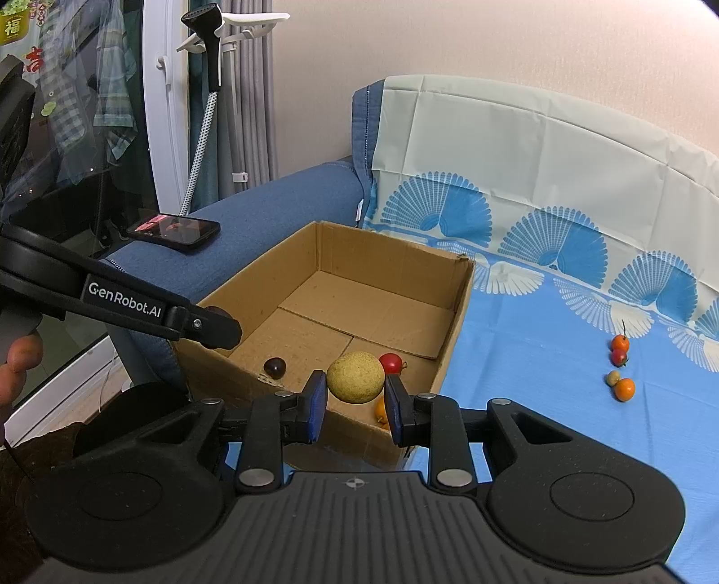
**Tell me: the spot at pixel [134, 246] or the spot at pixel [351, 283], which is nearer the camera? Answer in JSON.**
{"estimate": "spot at pixel [134, 246]"}

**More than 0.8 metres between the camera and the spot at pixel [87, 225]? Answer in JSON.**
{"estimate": true}

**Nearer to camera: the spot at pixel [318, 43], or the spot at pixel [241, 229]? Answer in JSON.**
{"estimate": "spot at pixel [241, 229]"}

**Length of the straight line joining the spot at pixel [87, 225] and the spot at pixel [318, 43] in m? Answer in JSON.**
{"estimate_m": 1.286}

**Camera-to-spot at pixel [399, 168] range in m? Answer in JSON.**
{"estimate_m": 0.753}

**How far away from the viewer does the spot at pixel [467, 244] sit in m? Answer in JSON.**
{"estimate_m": 0.749}

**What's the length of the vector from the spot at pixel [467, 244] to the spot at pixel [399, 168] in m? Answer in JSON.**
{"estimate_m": 0.240}

